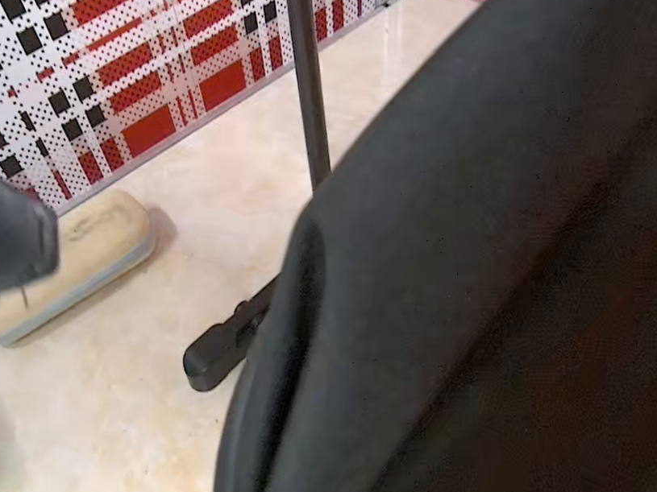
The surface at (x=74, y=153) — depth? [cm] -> Approximately 60.0 centimetres.
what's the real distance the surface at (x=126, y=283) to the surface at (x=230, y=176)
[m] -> Approximately 0.154 metres.
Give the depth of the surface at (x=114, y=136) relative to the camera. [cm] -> Approximately 63.0 centimetres.
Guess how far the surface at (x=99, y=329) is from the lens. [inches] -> Approximately 17.4 inches.
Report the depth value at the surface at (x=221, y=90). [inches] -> Approximately 28.2 inches.
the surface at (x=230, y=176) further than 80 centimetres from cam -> No.
